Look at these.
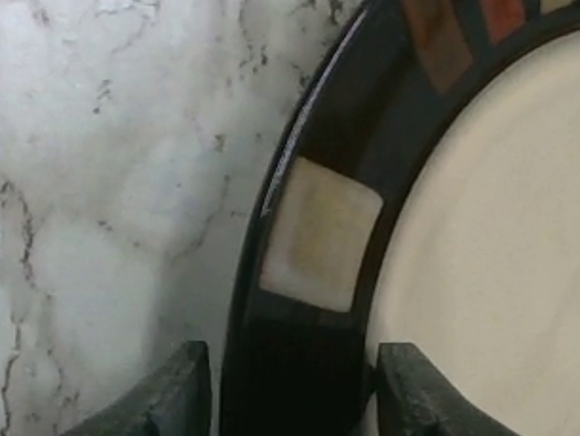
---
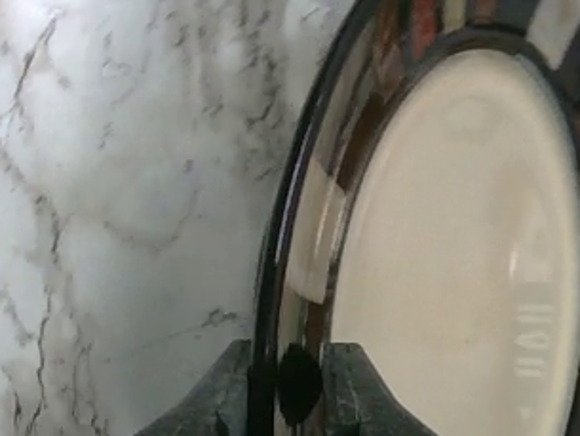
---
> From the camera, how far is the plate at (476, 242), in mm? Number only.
241
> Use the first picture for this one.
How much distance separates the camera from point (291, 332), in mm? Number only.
128
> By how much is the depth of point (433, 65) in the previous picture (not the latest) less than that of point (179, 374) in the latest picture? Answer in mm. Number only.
82
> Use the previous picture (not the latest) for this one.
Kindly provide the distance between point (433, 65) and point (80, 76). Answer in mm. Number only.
67
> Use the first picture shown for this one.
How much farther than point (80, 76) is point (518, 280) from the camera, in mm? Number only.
23
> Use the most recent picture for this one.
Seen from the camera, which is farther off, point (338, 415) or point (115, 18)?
point (115, 18)
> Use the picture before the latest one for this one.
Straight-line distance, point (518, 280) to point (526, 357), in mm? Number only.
19
